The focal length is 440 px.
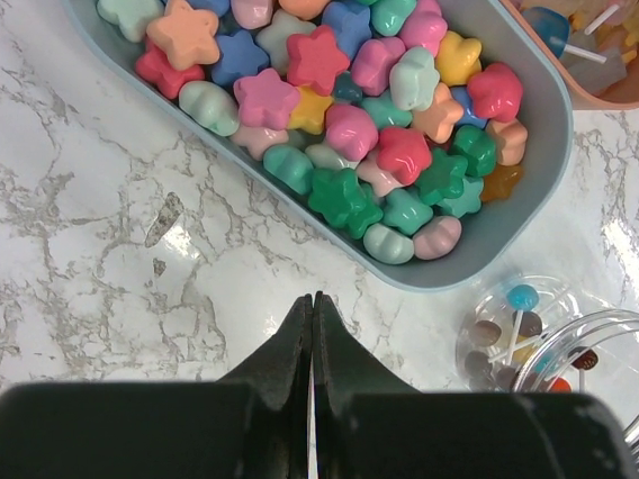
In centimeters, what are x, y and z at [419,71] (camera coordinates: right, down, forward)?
(3.7, -6.3, 16.5)

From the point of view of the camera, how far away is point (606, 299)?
25.0cm

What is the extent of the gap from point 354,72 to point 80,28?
0.100m

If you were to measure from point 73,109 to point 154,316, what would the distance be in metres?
0.094

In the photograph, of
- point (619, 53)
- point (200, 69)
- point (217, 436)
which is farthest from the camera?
point (619, 53)

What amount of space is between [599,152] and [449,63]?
10.8 cm

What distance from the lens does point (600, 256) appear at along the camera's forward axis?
0.795ft

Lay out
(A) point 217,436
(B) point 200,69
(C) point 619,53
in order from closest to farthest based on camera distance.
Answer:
(A) point 217,436 → (B) point 200,69 → (C) point 619,53

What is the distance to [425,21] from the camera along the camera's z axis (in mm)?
168

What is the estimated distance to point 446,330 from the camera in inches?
9.21

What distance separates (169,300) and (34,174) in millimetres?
76

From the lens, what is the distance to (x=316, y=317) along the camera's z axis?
0.119 m

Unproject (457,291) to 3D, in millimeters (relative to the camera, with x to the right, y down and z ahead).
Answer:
(72, 27, 230)

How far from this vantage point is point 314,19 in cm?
17.3

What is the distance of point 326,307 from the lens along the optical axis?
0.127 meters

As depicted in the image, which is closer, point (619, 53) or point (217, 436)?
point (217, 436)

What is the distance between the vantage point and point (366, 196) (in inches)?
7.18

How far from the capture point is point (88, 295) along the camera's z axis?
0.635 feet

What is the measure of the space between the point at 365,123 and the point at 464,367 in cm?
14.4

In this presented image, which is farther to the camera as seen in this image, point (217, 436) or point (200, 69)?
point (200, 69)

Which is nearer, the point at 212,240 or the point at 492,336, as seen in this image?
the point at 212,240

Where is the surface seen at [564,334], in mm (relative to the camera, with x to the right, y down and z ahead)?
(109, 42, 194)

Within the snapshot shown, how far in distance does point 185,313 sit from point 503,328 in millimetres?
157
